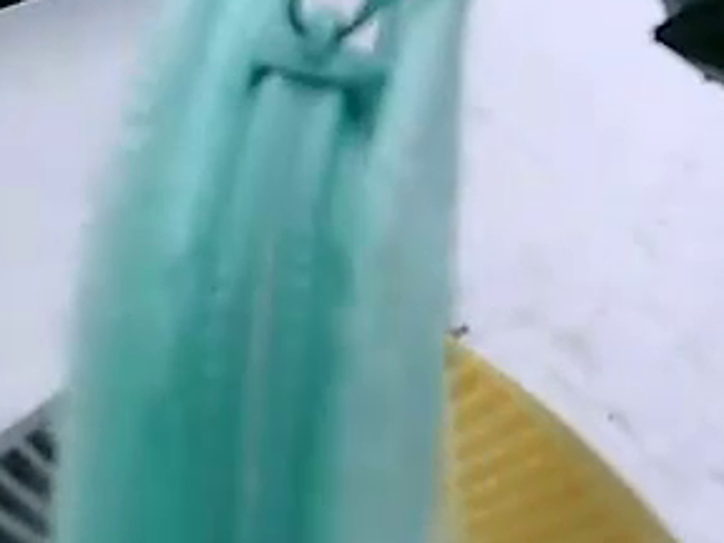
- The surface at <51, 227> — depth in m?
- approximately 0.378 m
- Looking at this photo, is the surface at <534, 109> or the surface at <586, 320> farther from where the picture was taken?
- the surface at <534, 109>
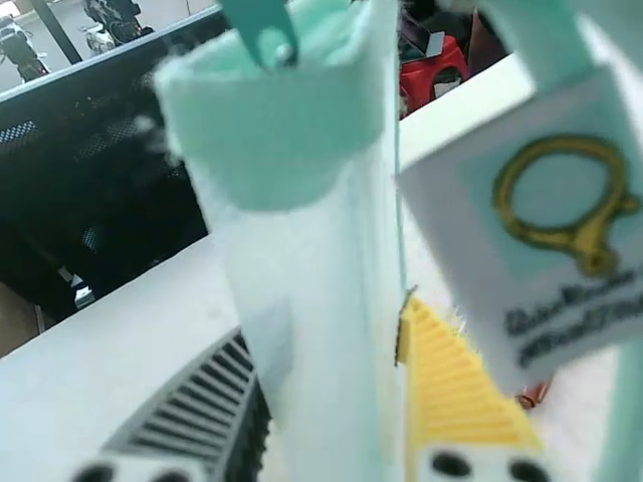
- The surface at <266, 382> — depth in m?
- approximately 0.096 m
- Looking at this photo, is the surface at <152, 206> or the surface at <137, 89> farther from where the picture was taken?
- the surface at <152, 206>
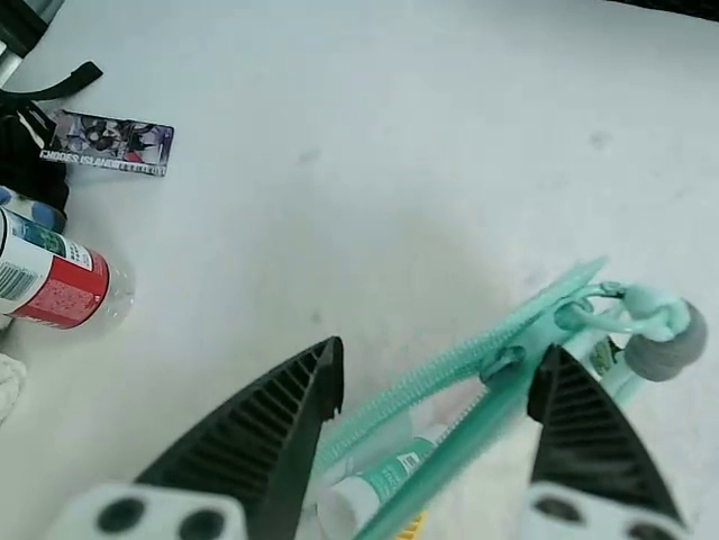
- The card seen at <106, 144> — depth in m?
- approximately 0.414 m
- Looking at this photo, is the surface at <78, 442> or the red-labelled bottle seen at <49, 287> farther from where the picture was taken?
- the surface at <78, 442>
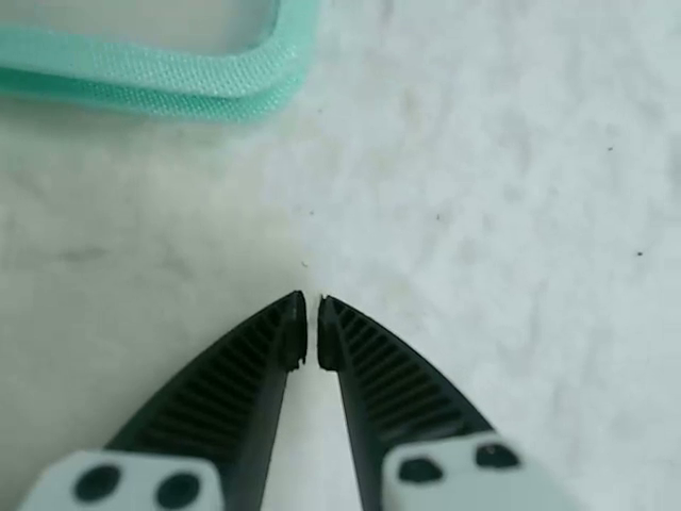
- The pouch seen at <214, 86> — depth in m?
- approximately 0.134 m
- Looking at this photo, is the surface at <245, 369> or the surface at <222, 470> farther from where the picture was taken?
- the surface at <245, 369>
